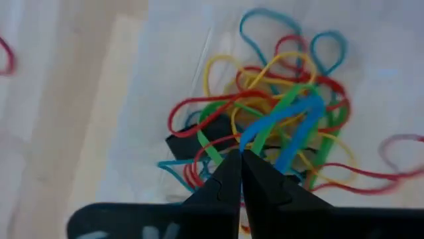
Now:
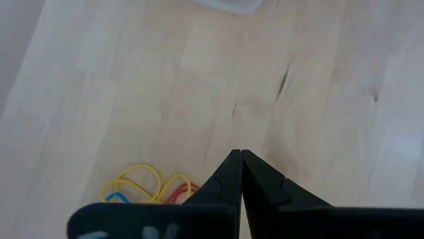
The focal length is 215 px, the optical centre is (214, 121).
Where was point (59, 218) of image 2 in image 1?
out of view
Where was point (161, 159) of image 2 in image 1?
out of view
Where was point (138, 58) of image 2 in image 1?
out of view
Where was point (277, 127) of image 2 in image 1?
out of view
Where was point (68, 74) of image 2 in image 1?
out of view
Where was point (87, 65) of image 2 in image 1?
out of view
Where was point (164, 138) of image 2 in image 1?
out of view
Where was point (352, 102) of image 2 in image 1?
out of view
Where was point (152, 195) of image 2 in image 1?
out of view
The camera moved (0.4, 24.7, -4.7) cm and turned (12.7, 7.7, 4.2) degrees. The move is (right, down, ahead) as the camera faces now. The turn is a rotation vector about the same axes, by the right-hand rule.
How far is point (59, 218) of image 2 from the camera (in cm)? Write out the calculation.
Same point in image 1: out of view, so can't triangulate
Estimated depth ≈ 18.4 cm
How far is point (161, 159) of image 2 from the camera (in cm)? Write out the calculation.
Same point in image 1: out of view, so can't triangulate
Estimated depth ≈ 19.0 cm
